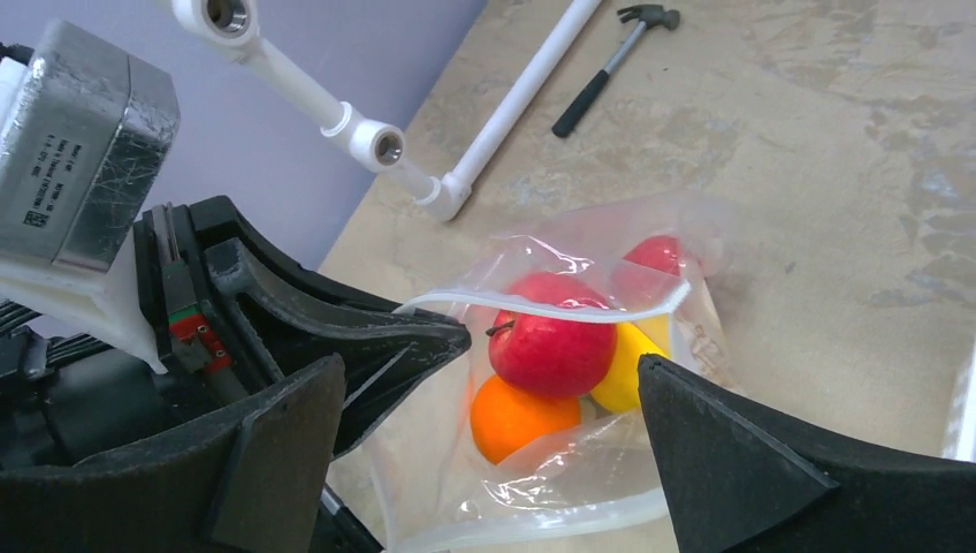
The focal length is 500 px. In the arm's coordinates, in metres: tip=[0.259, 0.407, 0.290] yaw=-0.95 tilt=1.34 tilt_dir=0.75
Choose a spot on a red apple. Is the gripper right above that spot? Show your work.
Red apple: pixel (554, 347)
Spot straight below the gripper: (673, 477)
Gap right in the image ≈ -0.029 m
Gap up in the image ≈ 0.057 m
Image right, in the arm's axes = (cos(yaw), sin(yaw)) = (cos(-0.95), sin(-0.95)) = (0.582, -0.813)
Image up, in the arm's axes = (-sin(yaw), cos(yaw)) = (0.813, 0.582)
Move = gap right * image right + gap up * image up = -0.029 * (0.582, -0.813) + 0.057 * (0.813, 0.582) = (0.029, 0.057) m
Goal = tip + move = (0.259, 0.407) + (0.029, 0.057) = (0.288, 0.464) m
Length of the move = sqrt(0.029^2 + 0.057^2) = 0.064 m
Lined up (within 0.02 m)? 0.064 >= 0.02, so no
